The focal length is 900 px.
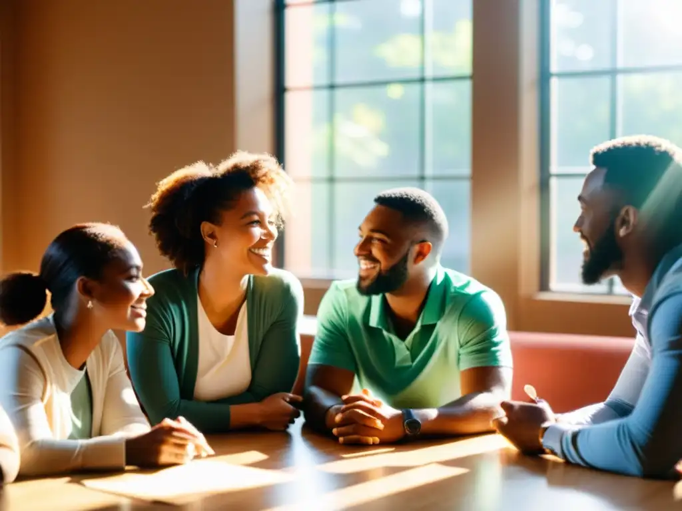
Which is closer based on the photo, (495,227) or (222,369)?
(222,369)

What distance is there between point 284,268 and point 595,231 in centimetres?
254

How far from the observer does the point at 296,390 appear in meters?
3.21

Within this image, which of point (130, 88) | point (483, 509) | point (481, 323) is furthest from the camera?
point (130, 88)

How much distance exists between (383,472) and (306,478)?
7.3 inches

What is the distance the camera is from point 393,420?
7.53 ft

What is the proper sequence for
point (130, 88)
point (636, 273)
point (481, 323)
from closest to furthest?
point (636, 273) → point (481, 323) → point (130, 88)

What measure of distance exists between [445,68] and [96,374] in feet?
8.23

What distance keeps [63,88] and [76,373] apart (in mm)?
3170

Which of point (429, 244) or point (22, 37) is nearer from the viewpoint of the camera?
point (429, 244)

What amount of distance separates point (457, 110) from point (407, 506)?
8.71ft

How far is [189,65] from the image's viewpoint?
449 centimetres

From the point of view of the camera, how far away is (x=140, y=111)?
465cm

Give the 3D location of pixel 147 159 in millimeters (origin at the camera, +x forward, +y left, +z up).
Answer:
(4629, 995, 495)

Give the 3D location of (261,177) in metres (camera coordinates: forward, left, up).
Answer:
(2.69, 0.24, 0.23)

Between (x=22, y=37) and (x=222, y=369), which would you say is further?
(x=22, y=37)

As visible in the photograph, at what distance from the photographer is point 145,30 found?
4609 millimetres

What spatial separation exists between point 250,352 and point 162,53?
2.45m

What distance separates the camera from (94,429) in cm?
221

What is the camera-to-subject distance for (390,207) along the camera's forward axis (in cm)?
268

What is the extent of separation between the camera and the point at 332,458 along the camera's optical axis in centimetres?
216

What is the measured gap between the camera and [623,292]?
12.0 feet

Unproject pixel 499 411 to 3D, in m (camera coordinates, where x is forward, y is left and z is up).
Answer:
(2.39, -0.42, -0.42)
